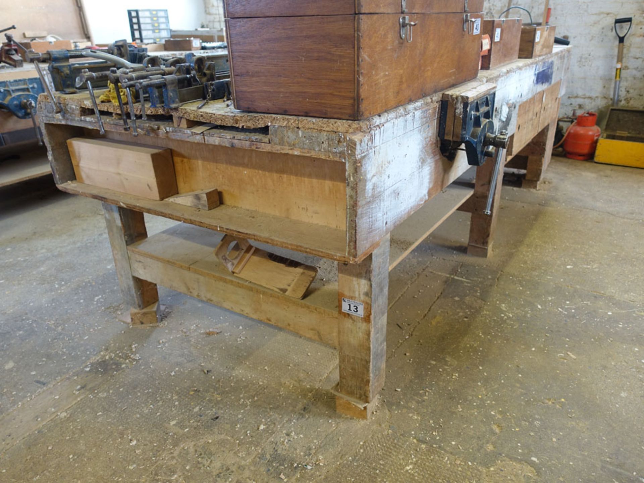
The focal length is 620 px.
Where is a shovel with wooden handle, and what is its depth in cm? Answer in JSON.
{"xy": [620, 55], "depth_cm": 468.2}
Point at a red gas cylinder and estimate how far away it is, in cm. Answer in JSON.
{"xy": [583, 138], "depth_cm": 466.3}
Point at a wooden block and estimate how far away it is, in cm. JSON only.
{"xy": [123, 167], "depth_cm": 198.6}
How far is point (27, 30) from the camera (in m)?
5.026
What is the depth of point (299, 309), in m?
1.964
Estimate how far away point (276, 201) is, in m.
1.836
